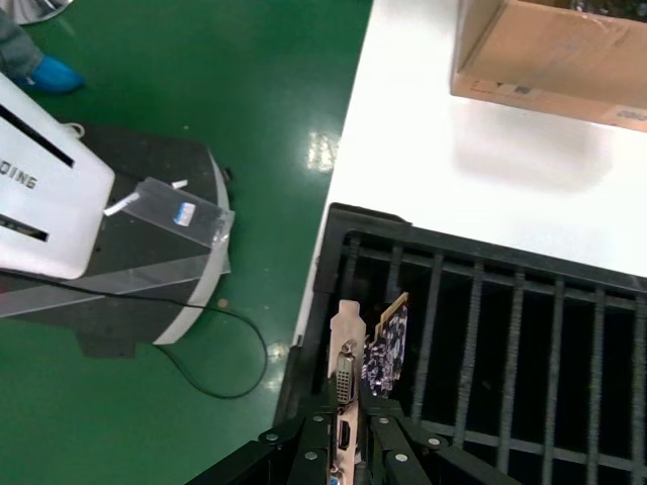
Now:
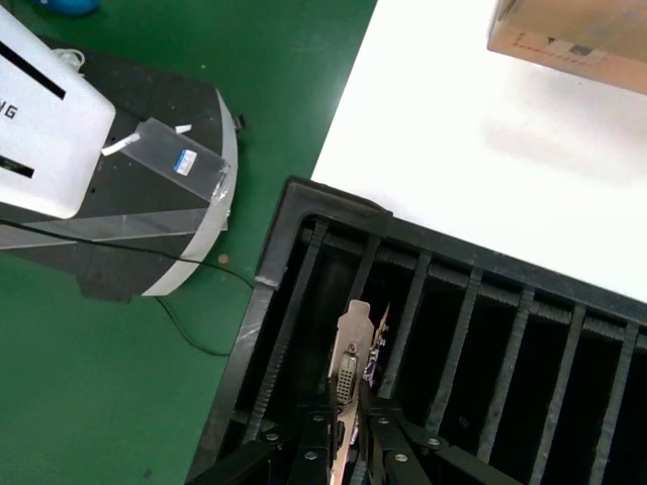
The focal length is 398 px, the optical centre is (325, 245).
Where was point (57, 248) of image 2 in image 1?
[65, 308]
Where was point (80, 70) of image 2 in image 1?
[81, 140]
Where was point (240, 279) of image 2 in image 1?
[240, 320]
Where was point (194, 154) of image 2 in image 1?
[193, 205]
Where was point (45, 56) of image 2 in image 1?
[56, 129]
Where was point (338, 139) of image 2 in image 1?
[342, 177]
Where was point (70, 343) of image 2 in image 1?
[74, 406]
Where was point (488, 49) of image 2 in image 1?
[451, 94]
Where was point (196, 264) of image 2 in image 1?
[200, 309]
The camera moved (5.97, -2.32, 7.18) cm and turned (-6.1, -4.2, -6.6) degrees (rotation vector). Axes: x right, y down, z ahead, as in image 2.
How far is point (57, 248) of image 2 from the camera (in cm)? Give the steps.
Same point in image 1: (65, 308)
Lens distortion: small
Corrected for the turn = (65, 308) rotated by (6.1, 4.2, 6.6) degrees = (104, 236)
Shift in x = 104 - 57 = 47 px
Pixels from centre = 104 - 325 = -221 px
Depth = (focal length * move right - pixels from centre * move ahead) / shift = (398 * 5.97 - (-221) * 7.18) / 47 = (2376.06 - (-1586.78)) / 47 = 3962.84 / 47 = 84.3 cm
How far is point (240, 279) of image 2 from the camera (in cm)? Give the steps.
Same point in image 1: (240, 320)
Lens distortion: small
Corrected for the turn = (240, 320) rotated by (6.1, 4.2, 6.6) degrees = (266, 268)
Shift in x = 266 - 240 = 26 px
Pixels from centre = 266 - 325 = -59 px
Depth = (focal length * move right - pixels from centre * move ahead) / shift = (398 * 5.97 - (-59) * 7.18) / 26 = (2376.06 - (-423.62)) / 26 = 2799.68 / 26 = 107.7 cm
